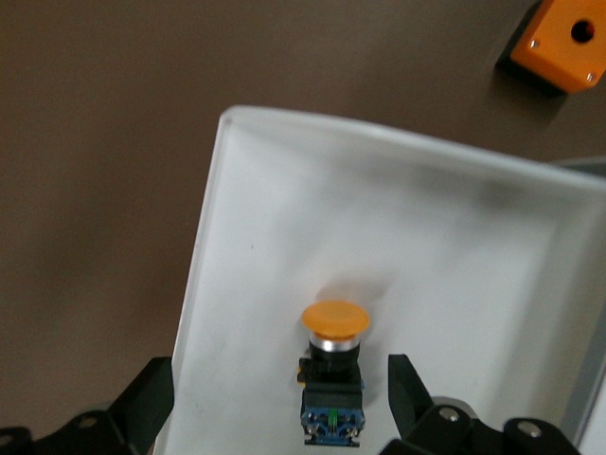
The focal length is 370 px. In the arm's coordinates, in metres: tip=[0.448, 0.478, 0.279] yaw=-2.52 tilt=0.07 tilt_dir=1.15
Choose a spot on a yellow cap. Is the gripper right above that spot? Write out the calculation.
Yellow cap: pixel (335, 319)
Spot straight below the gripper: (296, 298)
Error right in the picture ~ 0.026 m
Error up in the picture ~ -0.005 m
Picture right, in the arm's axes = (cos(yaw), sin(yaw)) = (cos(-2.52), sin(-2.52)) = (-0.813, -0.582)
Picture up, in the arm's axes = (-sin(yaw), cos(yaw)) = (0.582, -0.813)
Move = error right * picture right + error up * picture up = 0.026 * (-0.813, -0.582) + (-0.005) * (0.582, -0.813) = (-0.024, -0.011) m
New position = tip + move = (0.448, 0.478) + (-0.024, -0.011) = (0.424, 0.467) m
Distance to move = sqrt((-0.024)**2 + (-0.011)**2) = 0.026 m
Lined up (within 0.02 m)? 0.026 >= 0.02, so no
